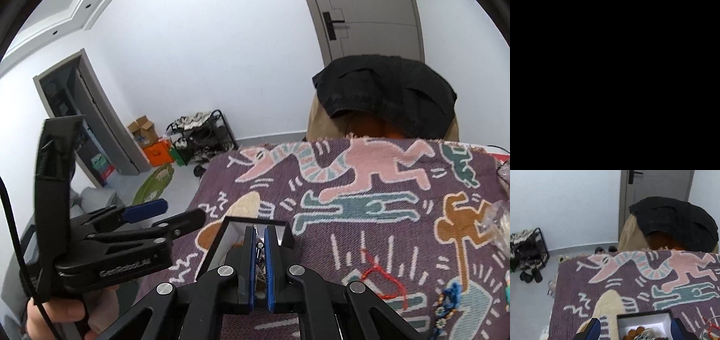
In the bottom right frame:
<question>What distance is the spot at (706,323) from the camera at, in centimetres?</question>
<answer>22.9 centimetres.</answer>
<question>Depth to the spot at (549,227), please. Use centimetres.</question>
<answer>154.2 centimetres.</answer>
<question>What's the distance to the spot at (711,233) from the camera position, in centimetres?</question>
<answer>53.4 centimetres.</answer>
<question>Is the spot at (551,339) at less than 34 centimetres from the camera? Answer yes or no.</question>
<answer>Yes.</answer>
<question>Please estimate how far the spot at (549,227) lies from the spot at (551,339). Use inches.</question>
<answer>63.6 inches.</answer>
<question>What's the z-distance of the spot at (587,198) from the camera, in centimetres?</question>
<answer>142.4 centimetres.</answer>
